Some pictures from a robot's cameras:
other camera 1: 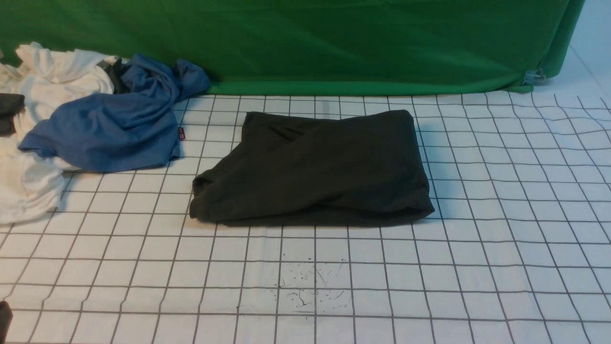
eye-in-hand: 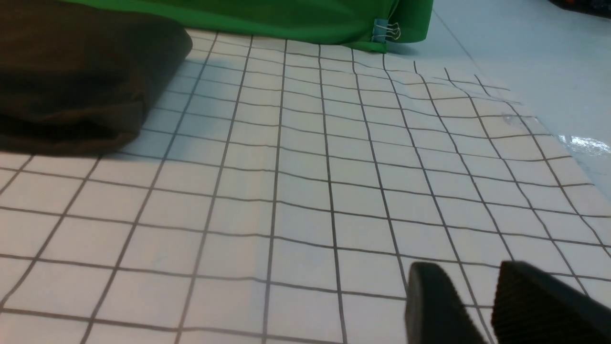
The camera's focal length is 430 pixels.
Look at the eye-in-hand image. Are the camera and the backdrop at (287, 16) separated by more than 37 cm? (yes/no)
yes

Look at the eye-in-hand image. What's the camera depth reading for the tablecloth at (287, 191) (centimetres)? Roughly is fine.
roughly 35 cm

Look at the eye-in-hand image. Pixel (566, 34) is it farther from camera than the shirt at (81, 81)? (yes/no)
yes

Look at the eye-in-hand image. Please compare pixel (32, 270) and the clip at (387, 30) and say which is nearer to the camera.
pixel (32, 270)

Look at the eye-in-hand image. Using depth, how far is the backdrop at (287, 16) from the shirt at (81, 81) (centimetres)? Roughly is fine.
roughly 32 cm

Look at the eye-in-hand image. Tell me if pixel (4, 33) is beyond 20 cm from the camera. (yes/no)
yes

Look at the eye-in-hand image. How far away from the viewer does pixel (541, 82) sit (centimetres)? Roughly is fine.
roughly 66 cm

